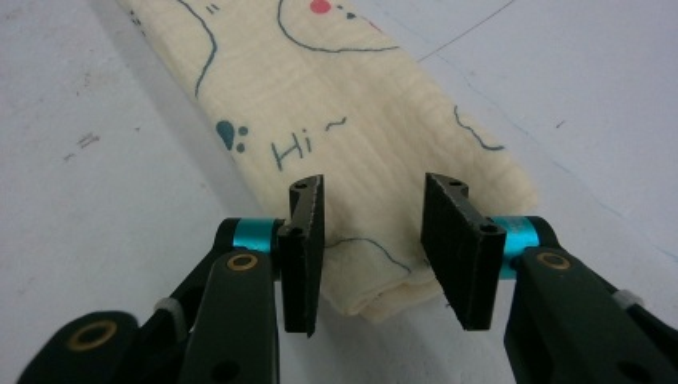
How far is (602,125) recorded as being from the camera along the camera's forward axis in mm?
127

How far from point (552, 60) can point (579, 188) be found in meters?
0.056

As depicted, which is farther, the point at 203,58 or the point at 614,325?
the point at 203,58

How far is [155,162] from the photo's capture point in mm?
136

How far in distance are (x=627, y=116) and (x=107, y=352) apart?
16.8 cm

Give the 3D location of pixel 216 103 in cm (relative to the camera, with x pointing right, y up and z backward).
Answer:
(-4.3, 3.1, -12.3)

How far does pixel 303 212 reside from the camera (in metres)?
0.076

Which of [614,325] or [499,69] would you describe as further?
[499,69]

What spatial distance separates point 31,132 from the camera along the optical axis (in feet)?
0.480

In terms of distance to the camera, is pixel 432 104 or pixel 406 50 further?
pixel 406 50

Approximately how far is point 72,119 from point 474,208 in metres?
0.163

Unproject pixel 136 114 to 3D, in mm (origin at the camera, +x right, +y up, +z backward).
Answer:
(-85, 32, -145)

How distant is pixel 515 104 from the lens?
13.3 centimetres

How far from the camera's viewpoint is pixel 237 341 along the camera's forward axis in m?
0.049

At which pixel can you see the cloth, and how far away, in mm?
[336,88], 115 mm

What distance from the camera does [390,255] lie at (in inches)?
3.56

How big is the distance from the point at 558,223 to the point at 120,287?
150 mm

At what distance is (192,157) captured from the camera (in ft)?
0.443
